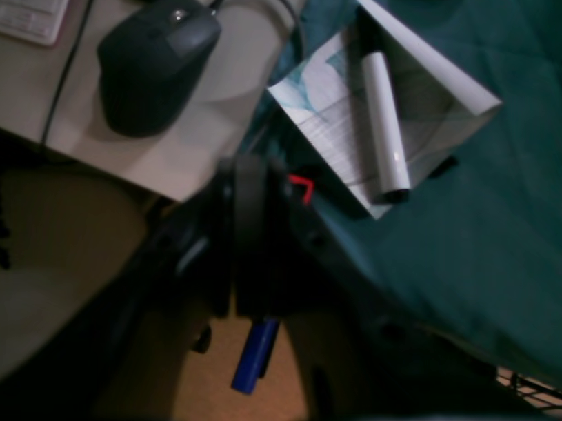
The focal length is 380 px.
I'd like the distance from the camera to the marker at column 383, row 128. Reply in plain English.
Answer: The marker at column 383, row 128 lies at roughly 25.2 cm from the camera.
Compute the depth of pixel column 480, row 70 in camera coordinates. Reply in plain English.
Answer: Measured from the camera, pixel column 480, row 70 is 26.1 cm away.
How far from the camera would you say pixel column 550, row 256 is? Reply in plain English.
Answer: The estimated depth of pixel column 550, row 256 from the camera is 23.6 cm.
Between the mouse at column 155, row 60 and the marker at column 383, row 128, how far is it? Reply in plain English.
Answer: The mouse at column 155, row 60 lies at a distance from the marker at column 383, row 128 of about 16.4 cm.
